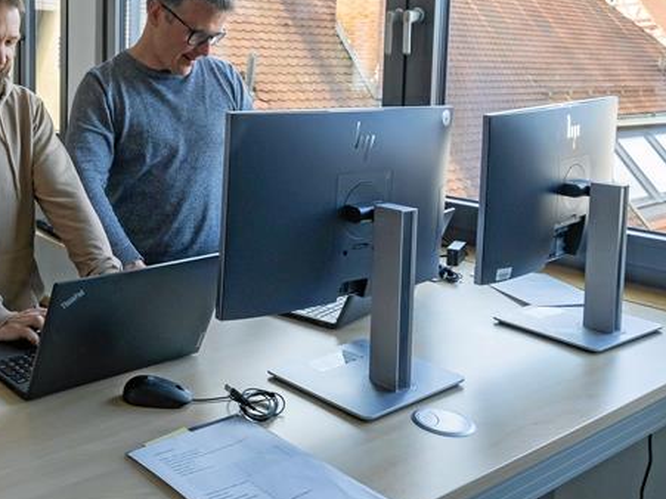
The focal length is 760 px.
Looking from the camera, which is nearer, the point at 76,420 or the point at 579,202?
the point at 76,420

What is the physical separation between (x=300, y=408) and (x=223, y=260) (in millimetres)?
276

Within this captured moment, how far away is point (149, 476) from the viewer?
3.52 feet

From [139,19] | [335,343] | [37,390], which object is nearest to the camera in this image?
[37,390]

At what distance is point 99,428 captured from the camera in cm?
117

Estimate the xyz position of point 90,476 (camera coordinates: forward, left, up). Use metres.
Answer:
(1.05, 0.33, -0.31)

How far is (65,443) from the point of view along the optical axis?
1.12m

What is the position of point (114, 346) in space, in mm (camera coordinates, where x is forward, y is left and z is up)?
(1294, 374, -168)

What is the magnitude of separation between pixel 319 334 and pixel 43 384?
24.7 inches

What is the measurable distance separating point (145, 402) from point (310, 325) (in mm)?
546

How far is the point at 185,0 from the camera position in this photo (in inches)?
74.1

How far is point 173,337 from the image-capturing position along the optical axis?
1395 millimetres

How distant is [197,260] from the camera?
131cm

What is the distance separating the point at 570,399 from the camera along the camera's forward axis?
1486mm

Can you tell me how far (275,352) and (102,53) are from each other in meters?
2.58

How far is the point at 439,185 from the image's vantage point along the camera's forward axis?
1.58 m

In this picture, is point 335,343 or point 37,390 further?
point 335,343

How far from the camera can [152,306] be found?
1298 millimetres

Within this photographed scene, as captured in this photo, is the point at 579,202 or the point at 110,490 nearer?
the point at 110,490

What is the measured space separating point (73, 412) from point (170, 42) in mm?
1101

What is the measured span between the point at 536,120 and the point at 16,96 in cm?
112

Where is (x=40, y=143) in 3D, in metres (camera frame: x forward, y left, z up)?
(1.68, 0.68, 0.24)

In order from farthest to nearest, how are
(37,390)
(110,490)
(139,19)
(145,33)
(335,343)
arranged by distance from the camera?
1. (139,19)
2. (145,33)
3. (335,343)
4. (37,390)
5. (110,490)
